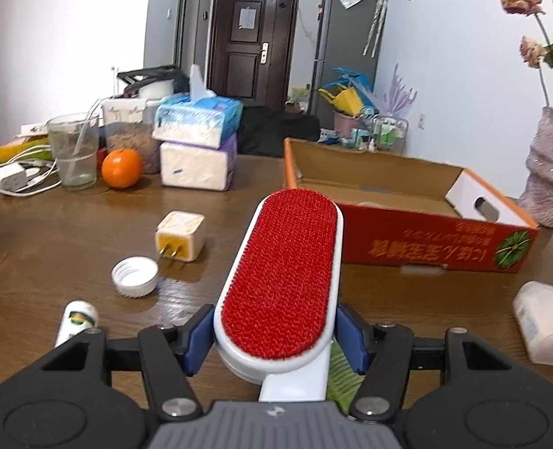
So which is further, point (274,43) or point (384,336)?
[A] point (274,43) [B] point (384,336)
[A] point (274,43)
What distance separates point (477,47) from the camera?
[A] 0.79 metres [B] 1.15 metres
[B] 1.15 metres
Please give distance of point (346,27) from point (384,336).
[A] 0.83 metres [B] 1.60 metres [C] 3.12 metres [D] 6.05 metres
[C] 3.12 metres
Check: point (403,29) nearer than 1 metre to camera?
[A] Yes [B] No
[B] No
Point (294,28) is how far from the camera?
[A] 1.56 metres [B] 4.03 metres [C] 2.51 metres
[B] 4.03 metres
